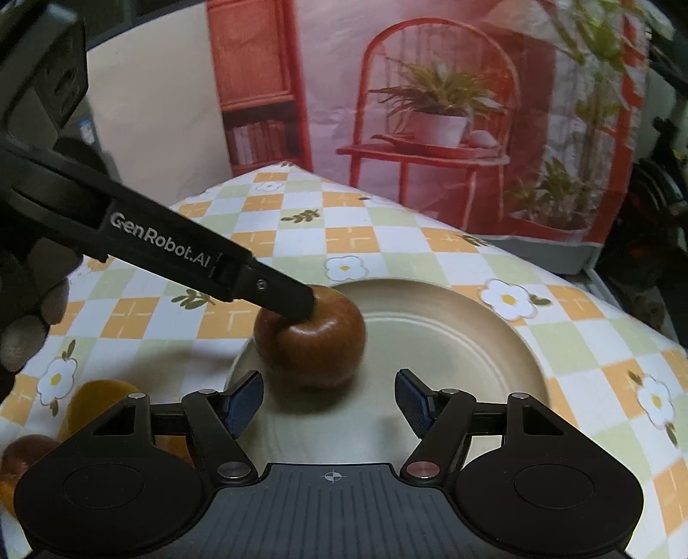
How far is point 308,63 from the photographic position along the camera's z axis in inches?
22.40

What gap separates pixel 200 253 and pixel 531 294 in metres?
0.289

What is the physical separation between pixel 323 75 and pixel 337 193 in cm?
38.5

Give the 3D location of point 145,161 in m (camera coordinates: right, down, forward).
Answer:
(-0.701, -0.529, 0.991)

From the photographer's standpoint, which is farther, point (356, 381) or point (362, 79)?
point (362, 79)

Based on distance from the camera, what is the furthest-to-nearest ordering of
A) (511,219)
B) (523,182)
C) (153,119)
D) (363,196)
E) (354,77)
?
(153,119) > (511,219) > (523,182) > (354,77) > (363,196)

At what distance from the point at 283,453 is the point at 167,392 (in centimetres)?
10.0

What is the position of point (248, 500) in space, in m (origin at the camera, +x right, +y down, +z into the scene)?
(-0.014, 0.036, 0.048)

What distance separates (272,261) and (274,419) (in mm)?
175

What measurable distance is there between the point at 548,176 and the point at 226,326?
922 millimetres

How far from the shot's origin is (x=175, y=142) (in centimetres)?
95.3

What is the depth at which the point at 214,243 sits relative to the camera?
9.3cm

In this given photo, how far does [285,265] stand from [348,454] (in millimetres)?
195

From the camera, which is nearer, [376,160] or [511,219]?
[376,160]

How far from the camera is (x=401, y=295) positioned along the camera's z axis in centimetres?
23.7

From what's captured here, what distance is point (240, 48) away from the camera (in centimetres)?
53.3

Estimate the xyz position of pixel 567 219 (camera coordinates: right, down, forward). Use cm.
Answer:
(75.1, -25.8, 78.5)

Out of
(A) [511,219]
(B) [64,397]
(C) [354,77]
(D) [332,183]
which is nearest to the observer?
(B) [64,397]

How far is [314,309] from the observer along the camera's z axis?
0.164 m

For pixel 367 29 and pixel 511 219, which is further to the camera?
pixel 511 219

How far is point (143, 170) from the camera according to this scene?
101.4 centimetres

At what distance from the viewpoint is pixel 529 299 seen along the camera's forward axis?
0.257 m

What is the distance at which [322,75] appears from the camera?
58.9 cm
